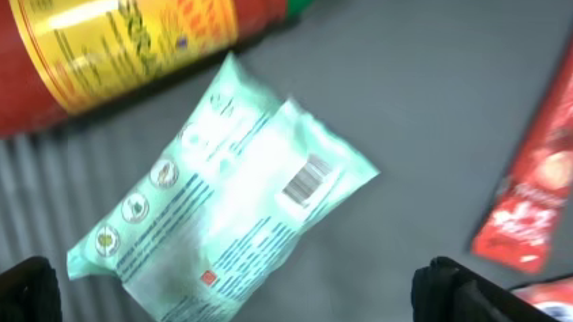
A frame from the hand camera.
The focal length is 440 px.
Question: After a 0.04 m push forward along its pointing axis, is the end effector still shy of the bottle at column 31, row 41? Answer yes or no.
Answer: yes

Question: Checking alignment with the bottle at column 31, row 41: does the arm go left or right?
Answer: left

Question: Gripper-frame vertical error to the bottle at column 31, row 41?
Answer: 0.033 m up

